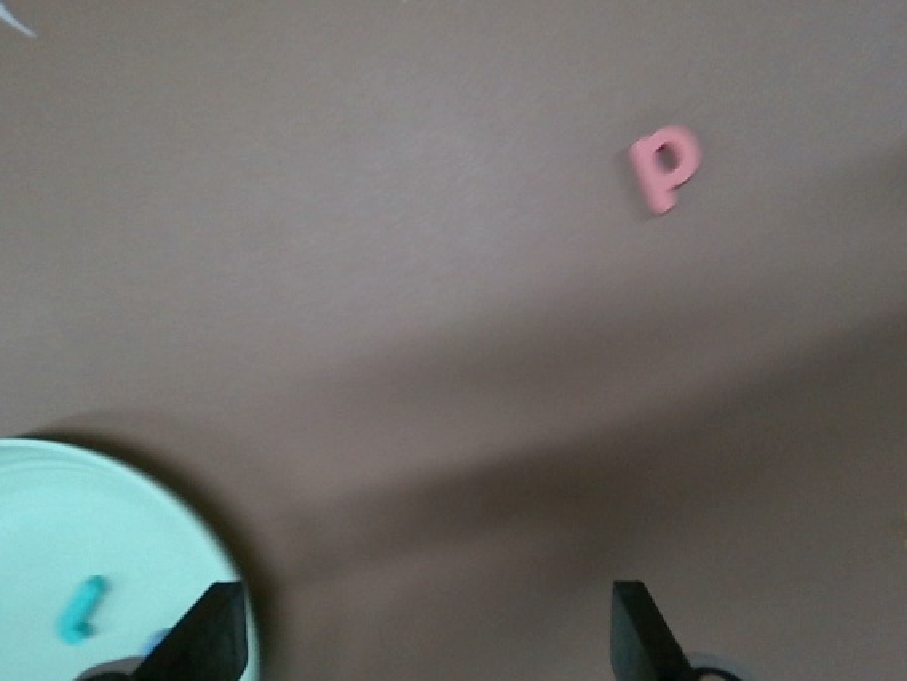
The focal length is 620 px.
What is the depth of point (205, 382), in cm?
28.1
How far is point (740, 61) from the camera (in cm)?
25.9
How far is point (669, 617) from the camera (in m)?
0.30
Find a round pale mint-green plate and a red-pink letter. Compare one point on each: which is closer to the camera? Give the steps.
Round pale mint-green plate: pixel (51, 517), depth ≈ 28.5 cm
Red-pink letter: pixel (658, 176), depth ≈ 25.9 cm
Depths: 25.9 < 28.5
Answer: red-pink letter
